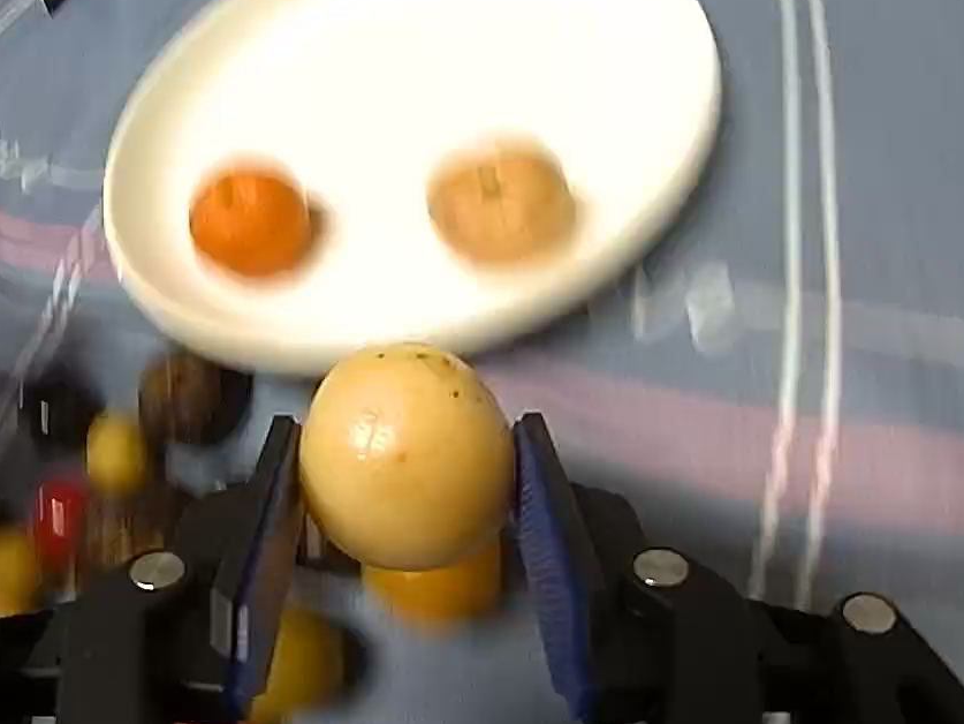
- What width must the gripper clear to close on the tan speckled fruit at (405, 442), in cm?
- About 3.3 cm.
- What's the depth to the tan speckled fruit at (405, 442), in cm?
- About 10.1 cm.
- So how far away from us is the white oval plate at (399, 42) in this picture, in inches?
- About 12.9 in.
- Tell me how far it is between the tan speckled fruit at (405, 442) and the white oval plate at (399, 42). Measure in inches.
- About 10.3 in.
